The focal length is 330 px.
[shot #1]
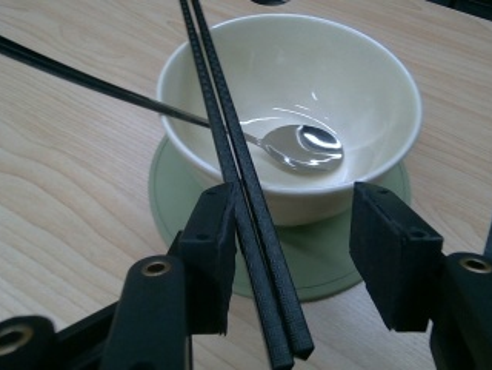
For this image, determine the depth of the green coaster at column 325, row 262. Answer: roughly 17.8 centimeters
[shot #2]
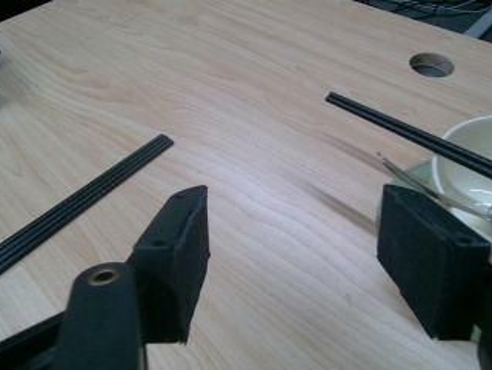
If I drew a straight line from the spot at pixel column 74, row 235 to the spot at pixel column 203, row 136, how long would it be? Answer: roughly 14.5 centimeters
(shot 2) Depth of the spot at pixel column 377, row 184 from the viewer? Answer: roughly 28.4 centimeters
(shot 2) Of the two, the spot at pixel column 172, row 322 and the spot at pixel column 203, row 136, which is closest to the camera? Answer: the spot at pixel column 172, row 322
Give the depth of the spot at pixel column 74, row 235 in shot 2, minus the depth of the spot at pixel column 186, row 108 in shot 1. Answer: 10.9 centimeters
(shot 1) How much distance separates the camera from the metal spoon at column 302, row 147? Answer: roughly 19.3 centimeters
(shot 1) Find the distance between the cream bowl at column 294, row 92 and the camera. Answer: roughly 21.0 centimeters
